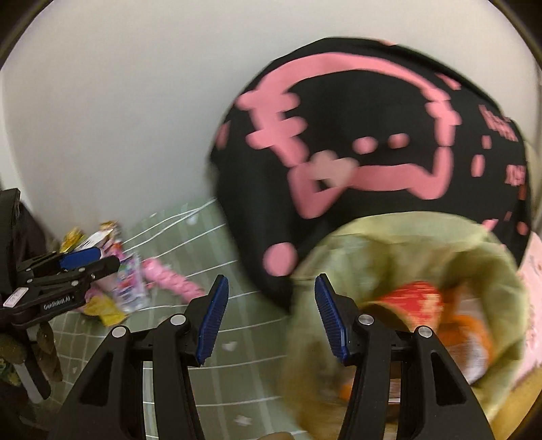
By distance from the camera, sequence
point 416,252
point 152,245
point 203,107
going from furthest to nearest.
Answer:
1. point 152,245
2. point 203,107
3. point 416,252

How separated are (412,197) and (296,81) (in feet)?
0.65

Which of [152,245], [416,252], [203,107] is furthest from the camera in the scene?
[152,245]

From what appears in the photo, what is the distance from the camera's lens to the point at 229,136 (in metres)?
0.23

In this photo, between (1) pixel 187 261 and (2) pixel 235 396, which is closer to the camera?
(2) pixel 235 396

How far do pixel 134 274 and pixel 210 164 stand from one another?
20.5 centimetres

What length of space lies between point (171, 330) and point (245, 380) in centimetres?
16.7

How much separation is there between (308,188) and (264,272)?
0.350 ft

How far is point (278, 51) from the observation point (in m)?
0.21

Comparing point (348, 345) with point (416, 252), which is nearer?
point (348, 345)

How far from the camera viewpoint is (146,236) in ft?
1.05

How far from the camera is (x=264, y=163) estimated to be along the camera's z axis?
8.94 inches

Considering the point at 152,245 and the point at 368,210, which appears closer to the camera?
the point at 368,210

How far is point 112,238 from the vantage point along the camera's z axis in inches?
11.88

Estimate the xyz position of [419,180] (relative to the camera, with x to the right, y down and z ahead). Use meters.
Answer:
(0.178, -0.056, 0.204)

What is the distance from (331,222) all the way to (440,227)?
0.13m

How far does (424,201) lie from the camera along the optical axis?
0.21 m

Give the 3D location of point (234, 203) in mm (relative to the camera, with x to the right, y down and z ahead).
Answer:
(-42, -27, 233)

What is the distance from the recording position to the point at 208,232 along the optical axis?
10.52 inches

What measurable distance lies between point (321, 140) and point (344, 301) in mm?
188

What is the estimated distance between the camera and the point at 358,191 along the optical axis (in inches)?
8.96

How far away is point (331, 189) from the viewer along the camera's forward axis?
22.6 centimetres

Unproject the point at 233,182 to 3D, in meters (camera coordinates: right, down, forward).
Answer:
(-0.043, -0.051, 0.230)
